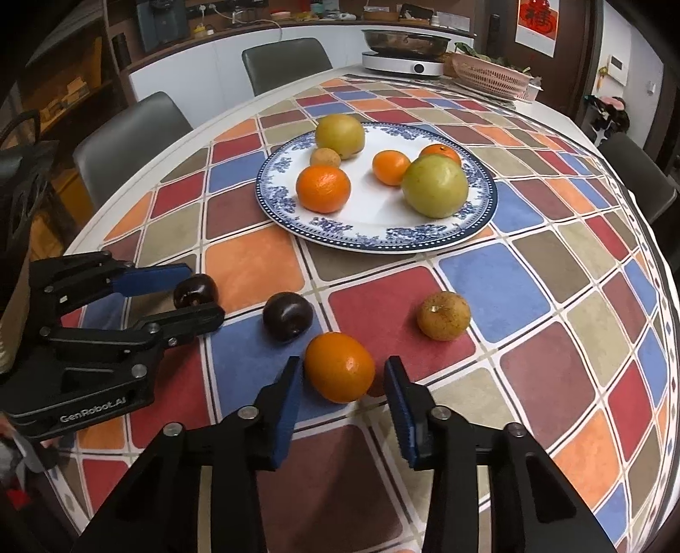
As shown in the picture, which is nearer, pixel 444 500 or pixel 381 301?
pixel 444 500

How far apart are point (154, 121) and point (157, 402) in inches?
32.33

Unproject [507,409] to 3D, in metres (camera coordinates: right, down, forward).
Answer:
(0.089, 0.063, 0.112)

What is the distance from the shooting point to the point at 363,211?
0.192 metres

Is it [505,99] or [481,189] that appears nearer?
[481,189]

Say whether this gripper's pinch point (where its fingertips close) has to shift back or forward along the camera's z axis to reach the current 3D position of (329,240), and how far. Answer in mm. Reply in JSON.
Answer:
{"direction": "forward", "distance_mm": 33}

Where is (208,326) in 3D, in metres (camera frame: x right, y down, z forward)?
(-0.078, 0.019, 0.135)

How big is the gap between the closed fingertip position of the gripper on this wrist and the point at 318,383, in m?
0.023

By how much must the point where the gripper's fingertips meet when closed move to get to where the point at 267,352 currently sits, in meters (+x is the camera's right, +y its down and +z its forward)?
(-0.043, -0.004, 0.009)

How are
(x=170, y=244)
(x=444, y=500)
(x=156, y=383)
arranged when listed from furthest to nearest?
(x=170, y=244), (x=156, y=383), (x=444, y=500)

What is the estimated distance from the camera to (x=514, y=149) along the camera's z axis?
0.907 feet

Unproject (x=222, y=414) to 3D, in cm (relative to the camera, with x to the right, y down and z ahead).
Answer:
(-6.5, 6.5, 11.9)

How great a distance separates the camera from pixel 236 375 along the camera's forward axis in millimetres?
131

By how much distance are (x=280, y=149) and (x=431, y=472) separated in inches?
11.61

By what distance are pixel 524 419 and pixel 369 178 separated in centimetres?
21.7

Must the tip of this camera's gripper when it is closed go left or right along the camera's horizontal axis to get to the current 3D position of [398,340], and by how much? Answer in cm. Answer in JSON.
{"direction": "right", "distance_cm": 2.8}

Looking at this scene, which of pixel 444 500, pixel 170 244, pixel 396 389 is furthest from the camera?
pixel 170 244

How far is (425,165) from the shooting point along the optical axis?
0.156 meters

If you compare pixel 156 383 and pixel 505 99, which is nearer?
pixel 156 383

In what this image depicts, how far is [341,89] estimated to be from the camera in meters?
0.428

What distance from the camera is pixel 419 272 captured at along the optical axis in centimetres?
16.3

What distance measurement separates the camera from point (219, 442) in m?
0.058

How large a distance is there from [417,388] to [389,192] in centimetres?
16.4

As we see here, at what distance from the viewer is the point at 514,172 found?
0.780 ft

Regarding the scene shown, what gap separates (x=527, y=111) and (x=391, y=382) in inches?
30.89

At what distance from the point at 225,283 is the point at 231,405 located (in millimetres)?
82

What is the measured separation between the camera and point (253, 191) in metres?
0.221
